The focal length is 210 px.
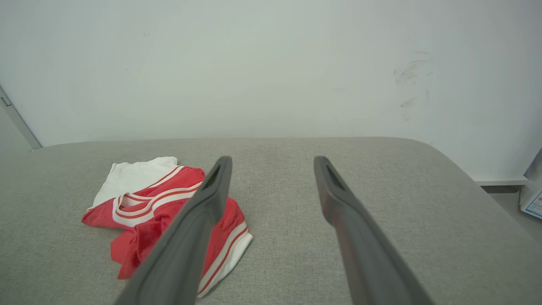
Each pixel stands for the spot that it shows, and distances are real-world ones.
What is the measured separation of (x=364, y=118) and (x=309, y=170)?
1.221 feet

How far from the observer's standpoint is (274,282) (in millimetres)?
221

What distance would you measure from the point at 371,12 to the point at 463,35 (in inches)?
9.96

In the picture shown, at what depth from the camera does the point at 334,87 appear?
60.1cm

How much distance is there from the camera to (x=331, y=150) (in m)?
0.437

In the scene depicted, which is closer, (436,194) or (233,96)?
(436,194)

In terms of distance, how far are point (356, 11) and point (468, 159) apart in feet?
2.065

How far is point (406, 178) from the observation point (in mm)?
350

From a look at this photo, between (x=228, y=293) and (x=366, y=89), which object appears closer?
(x=228, y=293)

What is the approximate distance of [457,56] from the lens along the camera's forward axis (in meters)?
0.529

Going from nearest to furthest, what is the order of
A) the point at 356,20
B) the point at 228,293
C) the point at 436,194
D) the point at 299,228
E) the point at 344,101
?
the point at 228,293, the point at 299,228, the point at 436,194, the point at 356,20, the point at 344,101

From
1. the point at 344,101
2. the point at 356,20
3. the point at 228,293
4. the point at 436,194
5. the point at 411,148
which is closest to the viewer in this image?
the point at 228,293

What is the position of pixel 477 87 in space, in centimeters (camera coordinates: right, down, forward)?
(59.9, -18.1, 56.2)

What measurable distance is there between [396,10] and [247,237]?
2.024 feet

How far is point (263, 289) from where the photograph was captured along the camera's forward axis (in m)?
0.216

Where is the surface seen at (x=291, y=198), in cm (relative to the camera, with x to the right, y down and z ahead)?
(3.3, 7.4, 31.8)

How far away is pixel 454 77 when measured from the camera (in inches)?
21.93

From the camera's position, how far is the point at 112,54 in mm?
604

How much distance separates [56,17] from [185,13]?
0.403 metres

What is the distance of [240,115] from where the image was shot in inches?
26.27

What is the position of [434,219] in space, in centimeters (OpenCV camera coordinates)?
(23.1, 9.7, 27.9)

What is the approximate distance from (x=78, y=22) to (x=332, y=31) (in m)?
0.721

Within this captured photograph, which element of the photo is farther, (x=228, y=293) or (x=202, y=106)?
(x=202, y=106)
